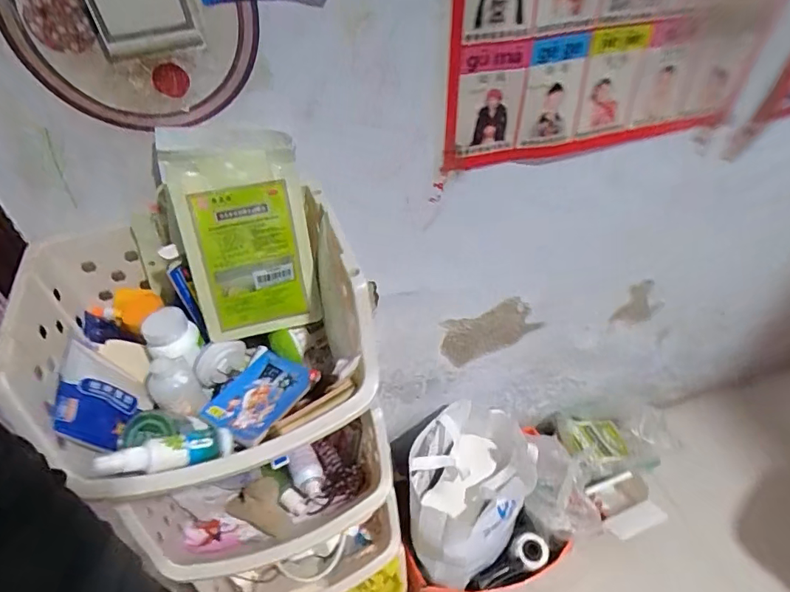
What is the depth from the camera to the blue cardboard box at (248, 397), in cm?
52.9
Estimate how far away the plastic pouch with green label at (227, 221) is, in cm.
52.0
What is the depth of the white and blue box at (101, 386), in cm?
48.4
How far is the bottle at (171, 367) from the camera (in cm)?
53.0
